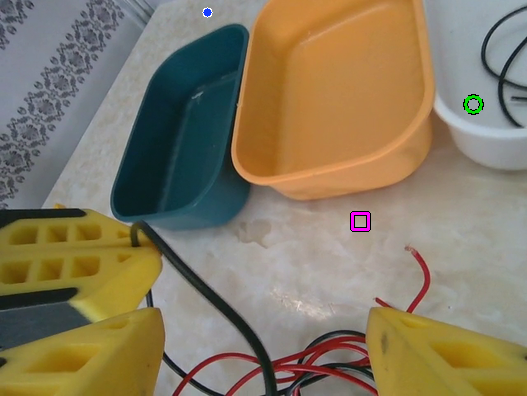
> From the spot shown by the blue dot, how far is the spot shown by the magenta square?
About 0.505 m.
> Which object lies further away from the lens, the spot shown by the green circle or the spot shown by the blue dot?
The spot shown by the blue dot is deeper.
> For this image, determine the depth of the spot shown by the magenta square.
The spot shown by the magenta square sits about 0.265 m away.
